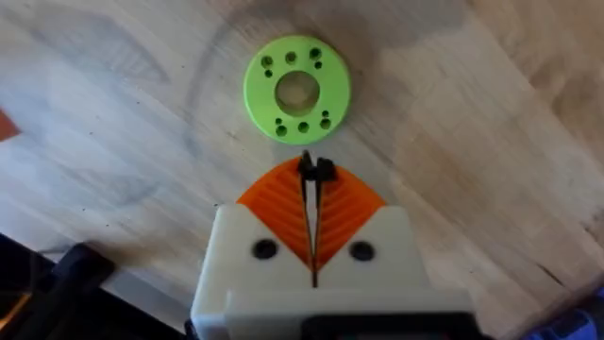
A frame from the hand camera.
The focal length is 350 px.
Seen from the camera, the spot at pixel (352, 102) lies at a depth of 31 cm.
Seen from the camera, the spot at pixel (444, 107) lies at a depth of 31 cm.
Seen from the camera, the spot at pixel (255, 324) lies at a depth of 10 cm.
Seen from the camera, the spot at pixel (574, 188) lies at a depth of 36 cm.
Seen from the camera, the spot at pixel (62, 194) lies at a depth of 33 cm.
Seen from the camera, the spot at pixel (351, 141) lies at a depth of 32 cm.
